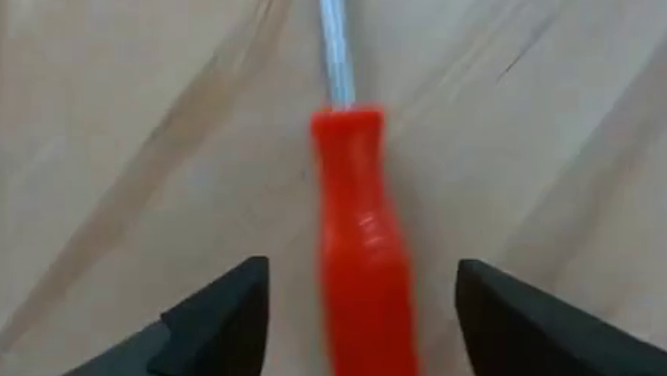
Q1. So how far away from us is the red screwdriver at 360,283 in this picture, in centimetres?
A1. 11.1 centimetres from the camera.

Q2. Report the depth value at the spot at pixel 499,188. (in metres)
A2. The depth is 0.120 metres.

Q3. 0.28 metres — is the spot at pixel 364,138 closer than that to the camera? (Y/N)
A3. Y.

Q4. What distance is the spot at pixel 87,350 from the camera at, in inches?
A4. 4.5 inches or so.

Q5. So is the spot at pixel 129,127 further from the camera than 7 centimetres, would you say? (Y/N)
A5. Y.

